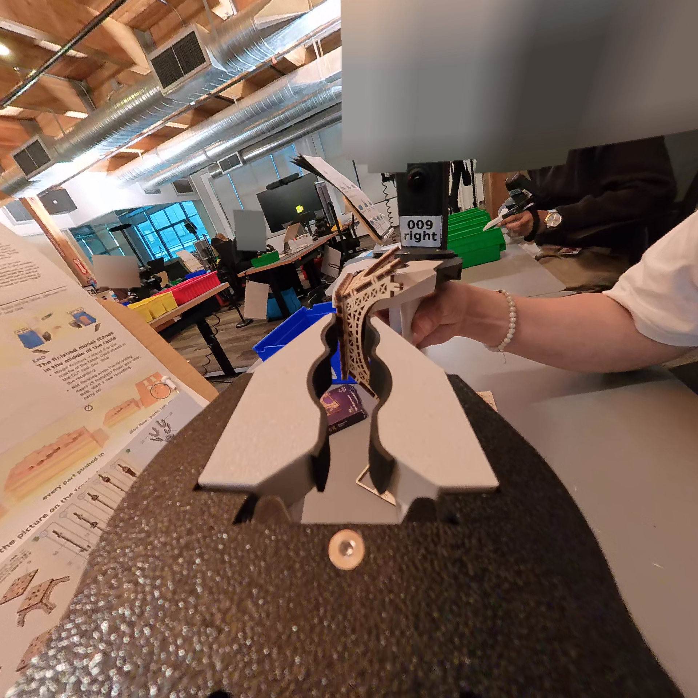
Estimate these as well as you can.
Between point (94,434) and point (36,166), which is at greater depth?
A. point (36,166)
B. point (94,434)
A
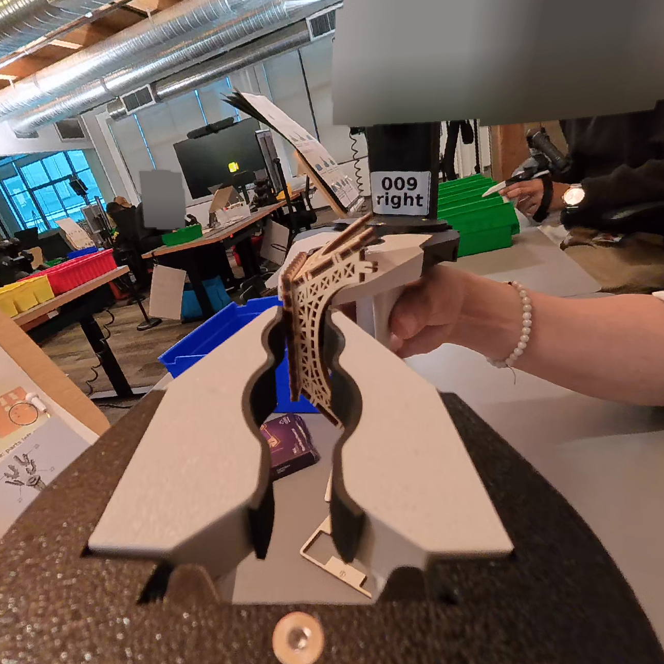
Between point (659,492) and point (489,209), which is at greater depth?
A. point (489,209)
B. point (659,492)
A
